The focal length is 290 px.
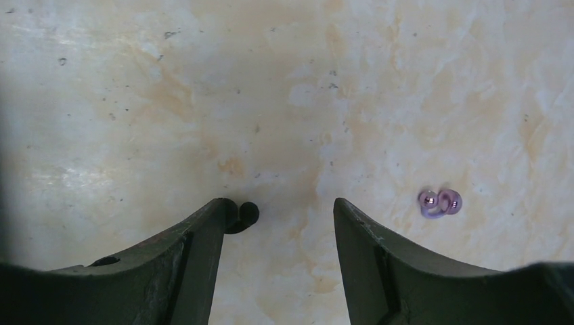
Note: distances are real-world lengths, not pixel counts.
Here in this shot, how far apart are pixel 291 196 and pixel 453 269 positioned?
0.400 ft

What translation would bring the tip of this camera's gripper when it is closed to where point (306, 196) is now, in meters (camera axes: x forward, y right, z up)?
(0.034, 0.016, 0.000)

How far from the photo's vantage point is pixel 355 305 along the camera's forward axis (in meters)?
0.10

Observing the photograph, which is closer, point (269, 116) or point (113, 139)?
point (113, 139)

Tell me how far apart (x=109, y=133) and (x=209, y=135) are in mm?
47

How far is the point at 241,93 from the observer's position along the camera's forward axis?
0.501 feet

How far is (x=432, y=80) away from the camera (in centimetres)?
18.9

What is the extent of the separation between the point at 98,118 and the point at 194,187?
0.06m

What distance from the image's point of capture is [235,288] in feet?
0.61

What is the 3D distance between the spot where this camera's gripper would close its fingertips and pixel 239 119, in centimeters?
5.0

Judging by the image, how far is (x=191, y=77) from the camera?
0.14 metres

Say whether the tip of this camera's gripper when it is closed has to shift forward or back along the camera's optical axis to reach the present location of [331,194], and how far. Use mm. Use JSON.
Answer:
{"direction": "forward", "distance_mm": 40}

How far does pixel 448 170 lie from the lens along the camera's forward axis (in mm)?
217

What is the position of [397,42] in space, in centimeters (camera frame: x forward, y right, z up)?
(17.3, 6.6, 7.2)

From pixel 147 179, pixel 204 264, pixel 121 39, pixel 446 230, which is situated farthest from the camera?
pixel 446 230

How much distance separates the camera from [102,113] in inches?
5.31

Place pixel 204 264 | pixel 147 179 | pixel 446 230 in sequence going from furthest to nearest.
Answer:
pixel 446 230 > pixel 147 179 > pixel 204 264

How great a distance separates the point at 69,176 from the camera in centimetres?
13.8

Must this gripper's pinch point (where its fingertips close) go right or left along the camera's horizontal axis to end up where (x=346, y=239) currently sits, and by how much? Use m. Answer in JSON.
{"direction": "right", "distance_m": 0.028}

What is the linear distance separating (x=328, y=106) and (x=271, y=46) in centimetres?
4.7

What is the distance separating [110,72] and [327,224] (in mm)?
148

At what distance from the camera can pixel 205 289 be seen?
110 millimetres

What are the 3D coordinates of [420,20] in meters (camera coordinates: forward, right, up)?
(0.174, 0.080, 0.086)

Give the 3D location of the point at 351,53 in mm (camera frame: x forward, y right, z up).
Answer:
(166, 37, 63)

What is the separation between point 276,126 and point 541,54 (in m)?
0.21

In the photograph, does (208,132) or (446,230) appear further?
(446,230)

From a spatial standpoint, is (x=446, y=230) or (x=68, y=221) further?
(x=446, y=230)
